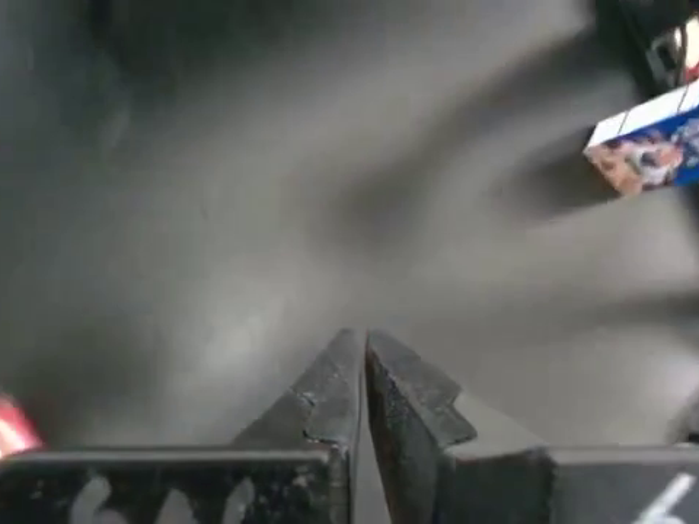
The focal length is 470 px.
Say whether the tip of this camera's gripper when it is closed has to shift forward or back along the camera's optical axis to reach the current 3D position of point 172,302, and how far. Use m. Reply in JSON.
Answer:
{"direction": "forward", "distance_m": 0.162}

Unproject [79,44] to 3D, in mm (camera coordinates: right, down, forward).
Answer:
(-159, -128, 267)

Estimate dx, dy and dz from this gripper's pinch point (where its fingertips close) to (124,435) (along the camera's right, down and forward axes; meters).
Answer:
(-0.127, 0.076, 0.140)

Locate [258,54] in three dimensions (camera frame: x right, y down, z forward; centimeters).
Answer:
(-6.3, -14.3, 32.2)

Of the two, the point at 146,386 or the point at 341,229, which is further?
the point at 341,229

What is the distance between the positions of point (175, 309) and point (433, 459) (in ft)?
0.78

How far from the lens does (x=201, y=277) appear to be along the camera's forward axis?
28.2 centimetres

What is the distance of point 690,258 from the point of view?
1.775 feet

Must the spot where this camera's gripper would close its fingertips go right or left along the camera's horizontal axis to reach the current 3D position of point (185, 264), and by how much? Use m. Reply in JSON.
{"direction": "left", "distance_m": 0.102}

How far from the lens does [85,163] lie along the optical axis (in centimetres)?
25.9

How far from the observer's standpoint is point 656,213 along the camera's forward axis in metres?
0.52

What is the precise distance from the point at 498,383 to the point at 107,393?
0.938 feet

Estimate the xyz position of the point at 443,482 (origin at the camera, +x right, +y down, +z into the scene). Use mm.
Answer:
(12, 28, 59)

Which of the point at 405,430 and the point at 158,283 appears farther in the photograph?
the point at 158,283

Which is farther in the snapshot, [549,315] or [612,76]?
[612,76]

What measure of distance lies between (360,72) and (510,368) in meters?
0.26

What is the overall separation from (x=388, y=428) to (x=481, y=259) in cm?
32.7

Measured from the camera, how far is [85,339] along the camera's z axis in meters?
0.25

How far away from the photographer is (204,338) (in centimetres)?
27.8

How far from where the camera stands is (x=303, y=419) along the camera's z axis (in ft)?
0.21

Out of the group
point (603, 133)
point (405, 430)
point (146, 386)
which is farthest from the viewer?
point (603, 133)

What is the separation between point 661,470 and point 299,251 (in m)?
0.29

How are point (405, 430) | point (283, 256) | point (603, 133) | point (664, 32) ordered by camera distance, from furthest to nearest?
point (664, 32) > point (603, 133) > point (283, 256) > point (405, 430)

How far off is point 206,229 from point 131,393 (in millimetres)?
105

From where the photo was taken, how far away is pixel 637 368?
47.2 cm

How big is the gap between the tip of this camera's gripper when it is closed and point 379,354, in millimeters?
19

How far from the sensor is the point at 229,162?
0.987 feet
